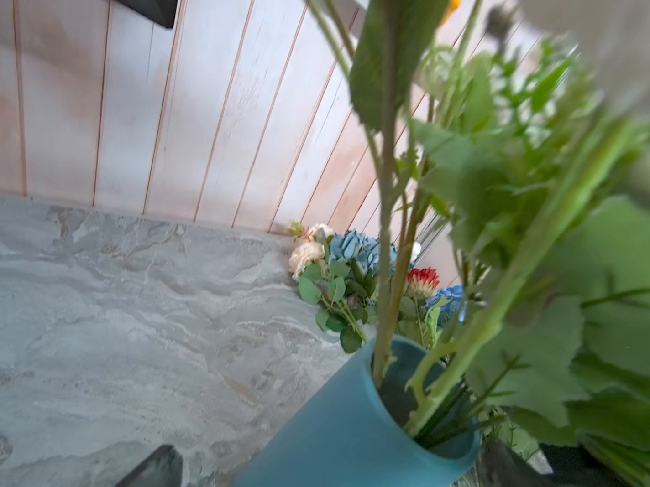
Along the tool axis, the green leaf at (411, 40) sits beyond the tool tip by 3.5cm.
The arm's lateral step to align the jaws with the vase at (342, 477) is 0.8cm right.
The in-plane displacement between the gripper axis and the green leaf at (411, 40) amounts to 2.3cm right and 10.4cm up.
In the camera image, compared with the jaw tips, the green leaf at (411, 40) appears higher.
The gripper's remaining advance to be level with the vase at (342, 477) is 3.1cm.
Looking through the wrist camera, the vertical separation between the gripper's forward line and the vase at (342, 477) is 5.7cm down.
